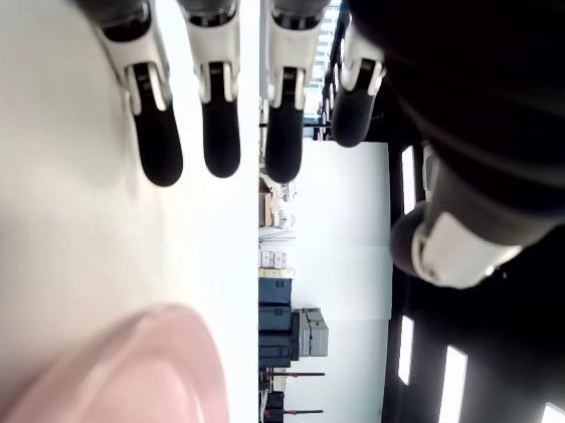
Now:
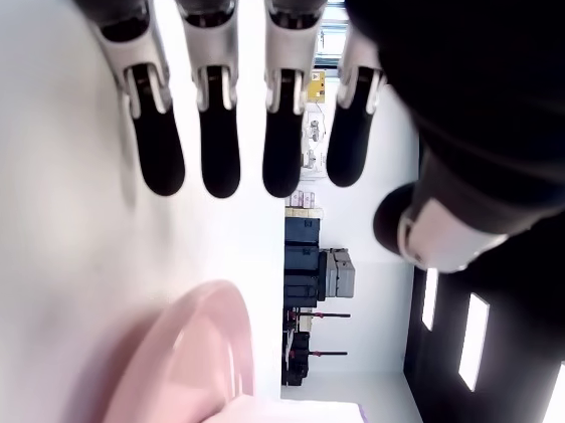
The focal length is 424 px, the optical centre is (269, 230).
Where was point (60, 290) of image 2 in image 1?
out of view
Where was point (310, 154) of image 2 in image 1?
[280, 214]
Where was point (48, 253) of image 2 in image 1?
out of view
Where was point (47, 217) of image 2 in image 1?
out of view
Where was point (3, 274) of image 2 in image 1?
out of view
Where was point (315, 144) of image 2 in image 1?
[285, 204]
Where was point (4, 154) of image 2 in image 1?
out of view
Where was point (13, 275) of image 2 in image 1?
out of view
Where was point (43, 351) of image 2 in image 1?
out of view
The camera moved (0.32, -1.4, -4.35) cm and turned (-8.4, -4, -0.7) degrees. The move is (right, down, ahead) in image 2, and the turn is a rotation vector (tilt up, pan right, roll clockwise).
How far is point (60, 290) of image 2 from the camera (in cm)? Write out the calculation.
Match in image 1: out of view, so can't triangulate
Depth ≈ 8.5 cm
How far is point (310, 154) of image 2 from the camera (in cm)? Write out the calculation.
Match in image 1: (280, 214)
Lens distortion: small
With the camera's turn undone = (280, 214) rotated by (8.4, 4, 0.7) degrees = (311, 151)
Shift in y = 151 - 154 = -3 px, too small to triangulate
Depth ≈ 499.7 cm
